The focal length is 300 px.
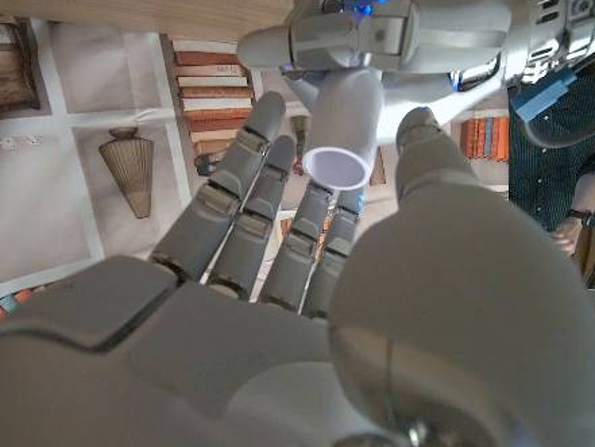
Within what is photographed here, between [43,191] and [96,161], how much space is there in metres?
0.079

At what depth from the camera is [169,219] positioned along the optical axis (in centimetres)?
52.3

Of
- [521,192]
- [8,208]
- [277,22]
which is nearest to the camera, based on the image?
[8,208]

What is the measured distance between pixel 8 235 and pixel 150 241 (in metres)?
0.180

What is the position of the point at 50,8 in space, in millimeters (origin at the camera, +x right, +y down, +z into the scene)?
(-324, -259, 403)

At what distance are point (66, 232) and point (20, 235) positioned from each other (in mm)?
53

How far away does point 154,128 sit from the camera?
0.502 metres

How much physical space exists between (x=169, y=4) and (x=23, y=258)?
395 mm

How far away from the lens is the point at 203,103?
53.6 centimetres

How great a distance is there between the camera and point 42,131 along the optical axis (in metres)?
0.429

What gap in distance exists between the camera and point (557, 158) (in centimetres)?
106.7

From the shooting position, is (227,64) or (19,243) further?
(227,64)

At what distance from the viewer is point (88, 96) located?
45.5 centimetres

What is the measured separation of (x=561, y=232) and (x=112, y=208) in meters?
1.321

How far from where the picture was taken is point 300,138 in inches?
24.98

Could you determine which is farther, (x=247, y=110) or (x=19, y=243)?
(x=247, y=110)

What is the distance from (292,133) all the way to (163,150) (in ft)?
0.820

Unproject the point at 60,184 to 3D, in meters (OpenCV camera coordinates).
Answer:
(-0.353, -0.053, 0.447)

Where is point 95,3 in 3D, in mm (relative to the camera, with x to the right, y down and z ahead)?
(-266, -267, 405)

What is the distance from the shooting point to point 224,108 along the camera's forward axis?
0.556 metres

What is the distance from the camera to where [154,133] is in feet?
1.647

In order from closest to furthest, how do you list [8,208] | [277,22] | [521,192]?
[8,208] → [277,22] → [521,192]

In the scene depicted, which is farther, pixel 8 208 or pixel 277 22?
pixel 277 22
